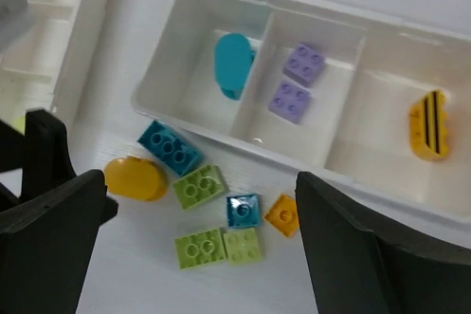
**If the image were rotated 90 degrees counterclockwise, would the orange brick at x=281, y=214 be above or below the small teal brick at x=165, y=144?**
above

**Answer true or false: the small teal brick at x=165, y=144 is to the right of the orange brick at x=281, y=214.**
false

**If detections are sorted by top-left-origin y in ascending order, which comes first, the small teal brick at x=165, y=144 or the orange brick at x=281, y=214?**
the small teal brick

